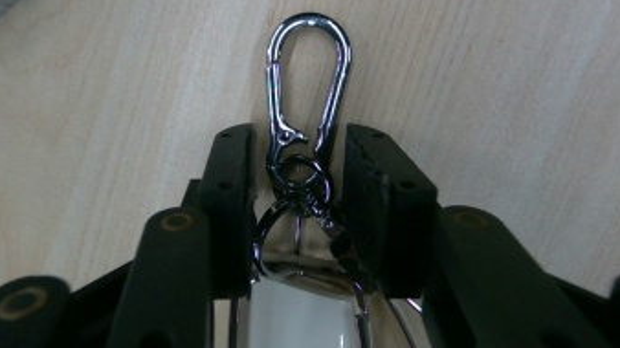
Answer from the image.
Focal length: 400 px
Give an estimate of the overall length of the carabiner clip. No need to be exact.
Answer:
44 mm
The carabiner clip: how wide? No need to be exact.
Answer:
18 mm
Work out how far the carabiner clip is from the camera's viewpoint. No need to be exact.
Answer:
102 mm
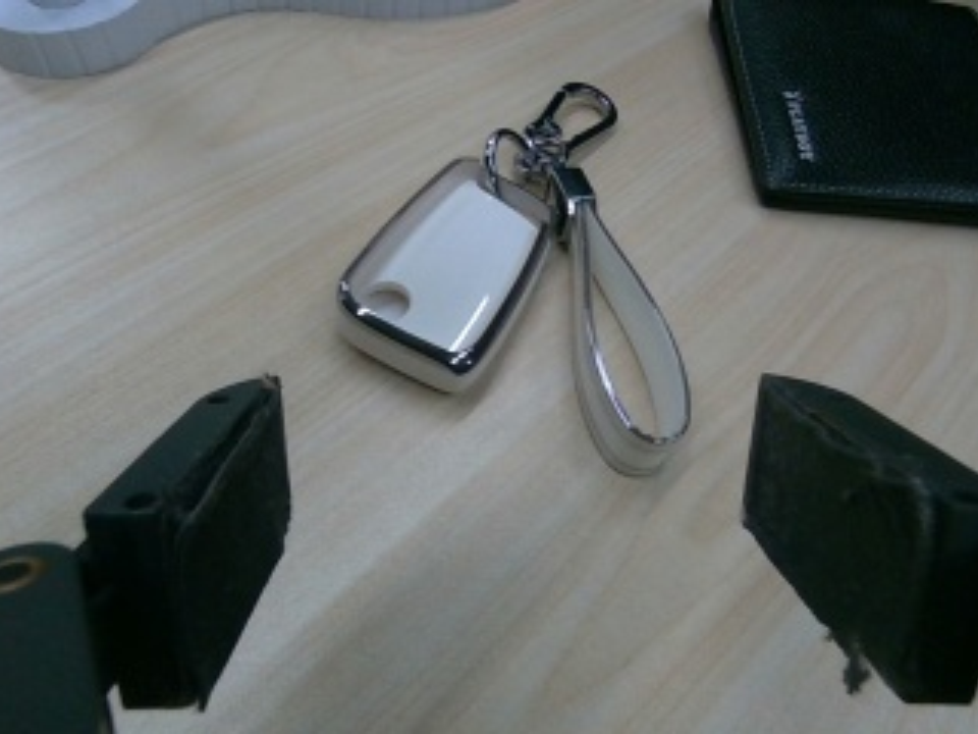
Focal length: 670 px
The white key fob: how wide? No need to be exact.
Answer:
42 mm
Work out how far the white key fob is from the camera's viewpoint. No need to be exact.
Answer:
164 mm
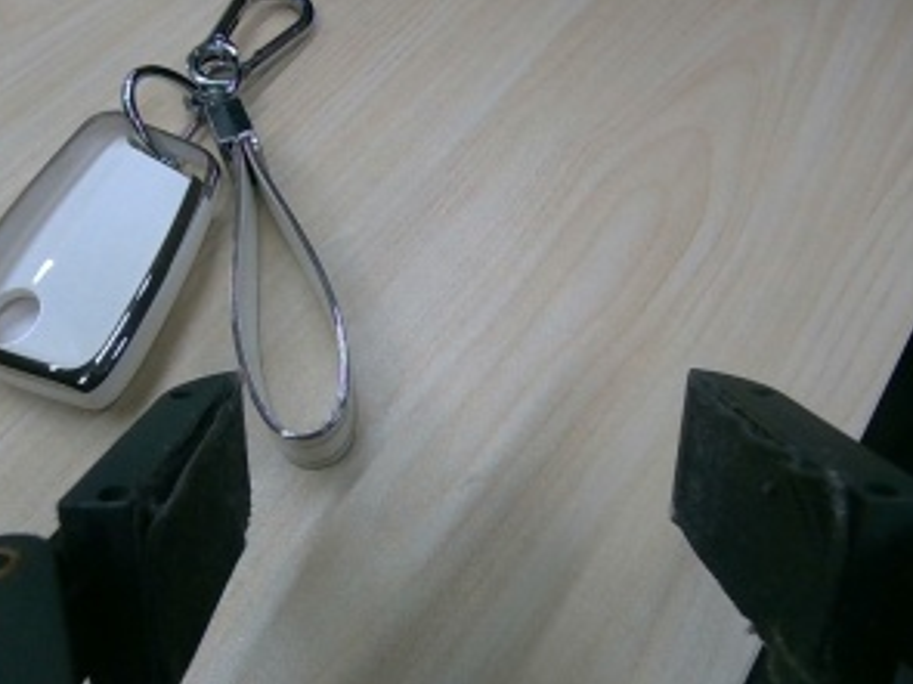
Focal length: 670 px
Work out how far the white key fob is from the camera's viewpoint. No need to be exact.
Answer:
139 mm
